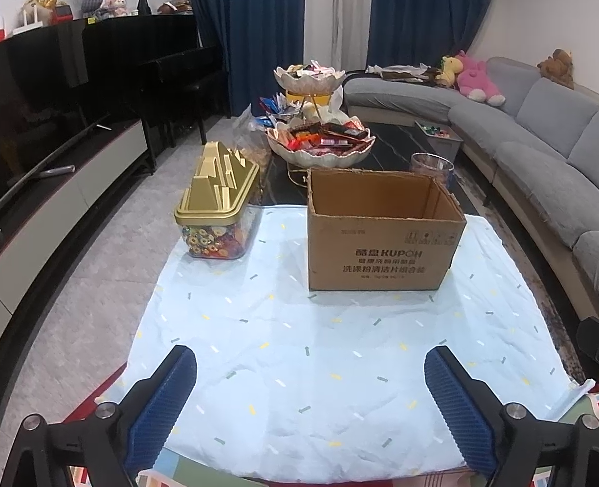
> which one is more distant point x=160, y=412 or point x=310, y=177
Point x=310, y=177
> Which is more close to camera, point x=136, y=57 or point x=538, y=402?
Point x=538, y=402
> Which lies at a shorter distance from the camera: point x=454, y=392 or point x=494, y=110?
Point x=454, y=392
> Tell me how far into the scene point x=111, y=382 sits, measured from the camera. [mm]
350 mm
